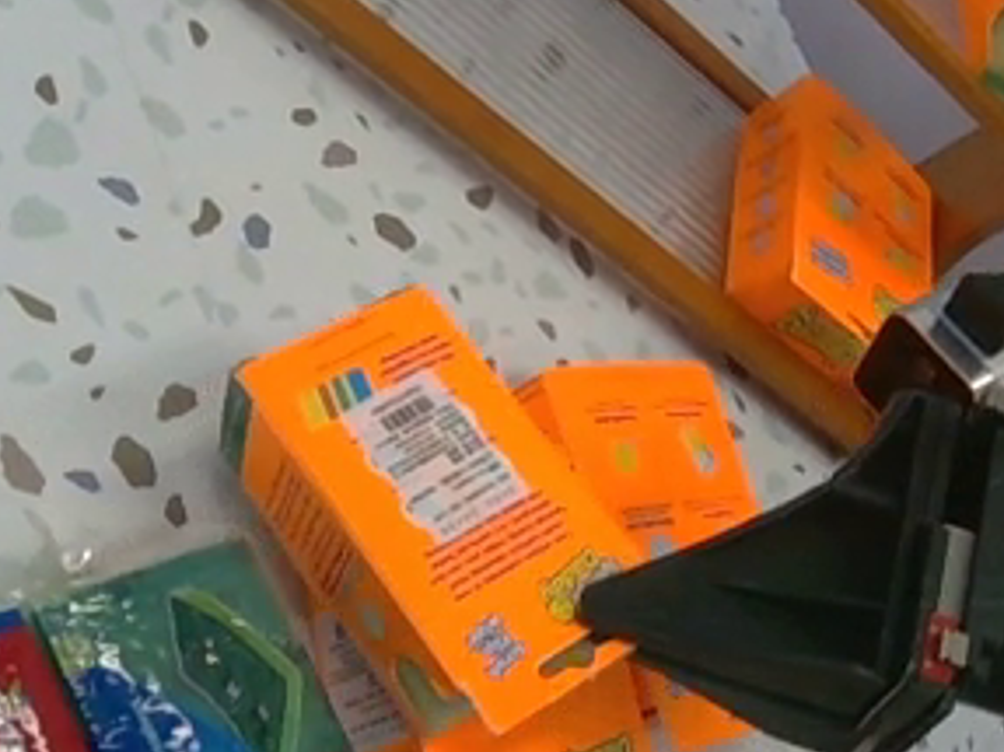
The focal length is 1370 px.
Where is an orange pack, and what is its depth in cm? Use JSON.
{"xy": [428, 519], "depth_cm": 39.0}
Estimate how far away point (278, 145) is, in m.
0.534
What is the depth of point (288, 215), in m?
0.525
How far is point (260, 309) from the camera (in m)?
0.500
